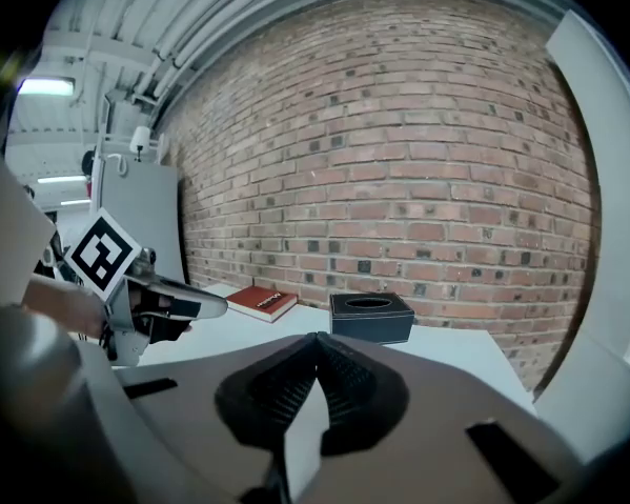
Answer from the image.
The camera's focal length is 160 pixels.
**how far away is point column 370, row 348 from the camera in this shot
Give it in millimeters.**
Approximately 82 millimeters.

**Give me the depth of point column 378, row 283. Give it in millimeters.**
I'd say 468 millimeters.

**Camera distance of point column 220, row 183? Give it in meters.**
Looks like 0.710 meters.

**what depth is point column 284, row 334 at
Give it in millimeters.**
It's 417 millimeters away.

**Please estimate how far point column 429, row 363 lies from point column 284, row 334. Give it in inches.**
Close to 16.7 inches.

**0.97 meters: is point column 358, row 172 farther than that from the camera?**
Nope

